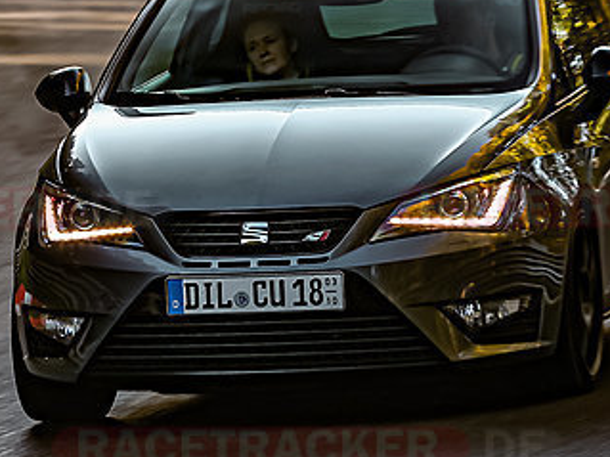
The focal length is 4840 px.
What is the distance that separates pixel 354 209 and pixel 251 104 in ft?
5.96

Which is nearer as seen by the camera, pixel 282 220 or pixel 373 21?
pixel 282 220

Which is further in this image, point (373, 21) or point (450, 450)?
point (373, 21)

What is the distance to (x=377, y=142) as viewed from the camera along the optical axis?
49.0ft

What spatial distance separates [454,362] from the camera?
14225 millimetres

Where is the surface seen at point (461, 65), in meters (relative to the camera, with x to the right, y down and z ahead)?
(0.53, -0.55, 16.35)

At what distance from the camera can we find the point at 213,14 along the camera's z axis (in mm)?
17207

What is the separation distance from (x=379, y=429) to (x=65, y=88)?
2688mm

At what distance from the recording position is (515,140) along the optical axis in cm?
1506

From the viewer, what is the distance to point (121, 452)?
14535 millimetres

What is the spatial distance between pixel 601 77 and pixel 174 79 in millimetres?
1615

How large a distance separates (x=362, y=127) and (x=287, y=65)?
55.2 inches

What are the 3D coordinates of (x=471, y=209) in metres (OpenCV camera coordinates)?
(0.50, -0.06, 14.44)

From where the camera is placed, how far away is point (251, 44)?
16.8 m

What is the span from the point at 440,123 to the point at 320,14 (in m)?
1.76

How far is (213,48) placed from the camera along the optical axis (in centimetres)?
1691

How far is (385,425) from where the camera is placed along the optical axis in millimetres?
14732

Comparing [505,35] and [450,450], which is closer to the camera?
[450,450]

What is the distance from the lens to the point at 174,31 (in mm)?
17394

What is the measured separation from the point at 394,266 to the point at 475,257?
283 mm

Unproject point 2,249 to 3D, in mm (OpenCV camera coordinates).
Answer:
(-1370, 95, 21935)
